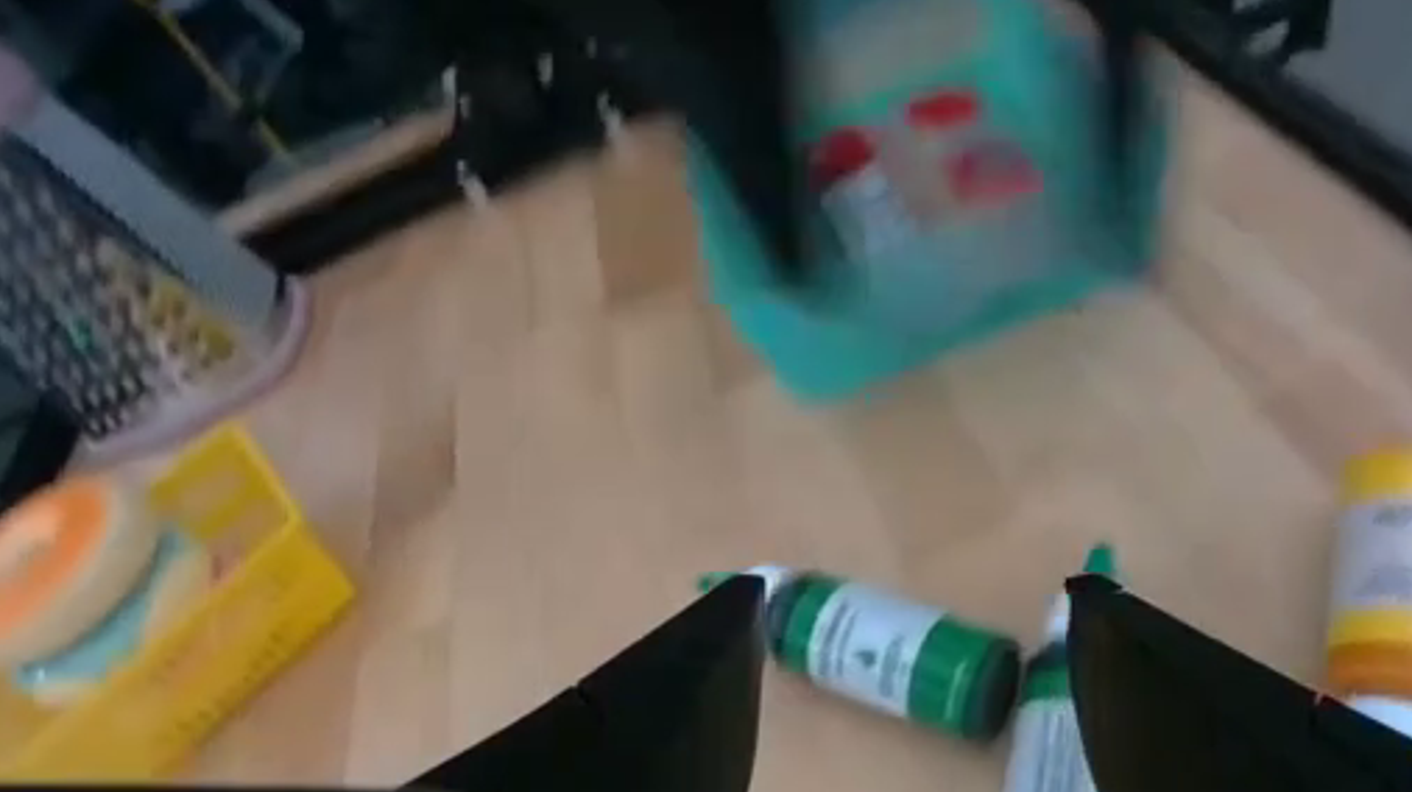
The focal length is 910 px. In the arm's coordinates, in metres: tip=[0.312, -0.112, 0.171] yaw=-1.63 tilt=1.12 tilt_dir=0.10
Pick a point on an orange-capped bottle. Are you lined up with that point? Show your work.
Orange-capped bottle: pixel (1407, 550)
Going straight down, the gripper lands: below the picture
Error right in the picture ≈ 0.108 m
Error up in the picture ≈ 0.087 m
Picture right, in the arm's axes = (cos(yaw), sin(yaw)) = (cos(-1.63), sin(-1.63)) = (-0.059, -0.998)
Picture up, in the arm's axes = (-sin(yaw), cos(yaw)) = (0.998, -0.059)
Move = error right × picture right + error up × picture up = 0.108 × (-0.059, -0.998) + 0.087 × (0.998, -0.059) = (0.080, -0.113) m
New position = tip + move = (0.312, -0.112) + (0.080, -0.113) = (0.392, -0.225) m
Distance to move = √(0.080² + (-0.113)²) = 0.138 m
Lined up (within 0.02 m)? 0.138 ≥ 0.02, so no
